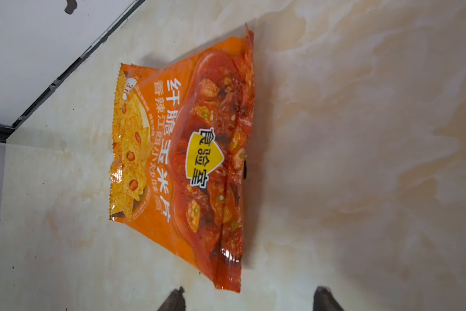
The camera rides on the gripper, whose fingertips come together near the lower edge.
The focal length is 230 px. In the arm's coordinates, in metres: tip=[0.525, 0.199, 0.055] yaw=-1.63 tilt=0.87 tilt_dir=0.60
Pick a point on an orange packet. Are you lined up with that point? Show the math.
Orange packet: at (183, 158)
Going straight down, the gripper lands at: (285, 280)
Gap right in the picture ≈ -0.053 m
Gap up in the picture ≈ 0.064 m
Picture right, in the arm's axes = (cos(yaw), sin(yaw)) = (cos(-1.63), sin(-1.63)) = (-0.059, -0.998)
Picture up, in the arm's axes = (-sin(yaw), cos(yaw)) = (0.998, -0.059)
Move = gap right * picture right + gap up * picture up = -0.053 * (-0.059, -0.998) + 0.064 * (0.998, -0.059) = (0.067, 0.049) m
New position = tip + move = (0.525, 0.199) + (0.067, 0.049) = (0.592, 0.248) m
Distance to move = sqrt(0.067^2 + 0.049^2) = 0.083 m
Lined up (within 0.02 m)? 0.083 >= 0.02, so no
